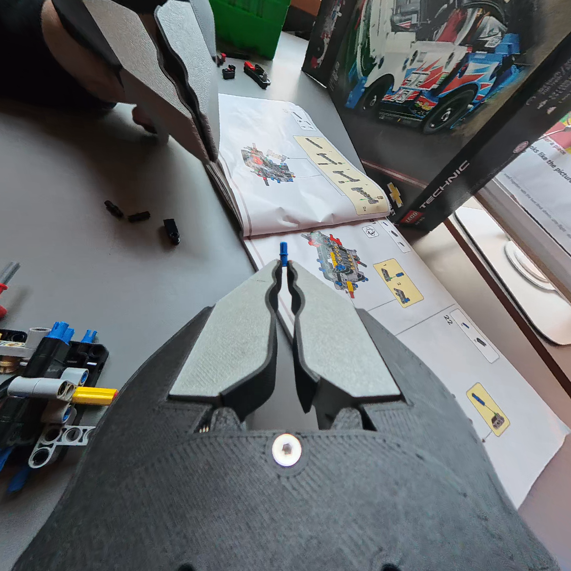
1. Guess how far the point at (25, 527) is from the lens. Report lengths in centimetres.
It's about 10 centimetres away.
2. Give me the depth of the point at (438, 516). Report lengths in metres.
The camera is 0.04 metres from the point at (438, 516).
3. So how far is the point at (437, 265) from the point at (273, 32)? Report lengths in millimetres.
Roughly 501 millimetres in a straight line.
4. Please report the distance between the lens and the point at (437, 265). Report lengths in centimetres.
Depth: 29 centimetres.
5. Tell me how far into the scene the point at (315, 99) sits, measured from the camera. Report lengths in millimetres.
About 437 millimetres.
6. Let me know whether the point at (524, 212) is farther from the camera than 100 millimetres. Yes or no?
yes
